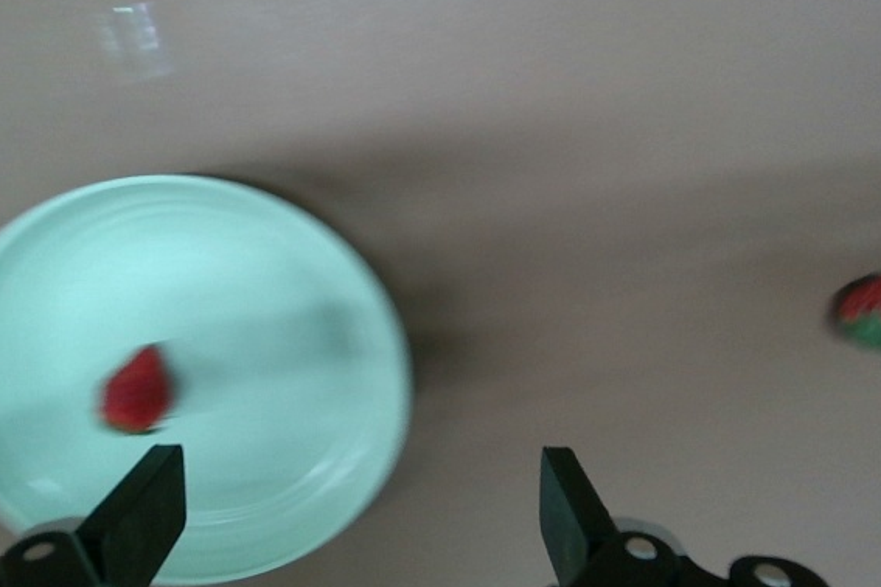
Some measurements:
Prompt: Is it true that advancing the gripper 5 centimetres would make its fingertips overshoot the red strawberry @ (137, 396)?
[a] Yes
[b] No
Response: b

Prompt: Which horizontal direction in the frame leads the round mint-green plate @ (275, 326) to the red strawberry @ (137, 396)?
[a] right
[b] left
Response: b

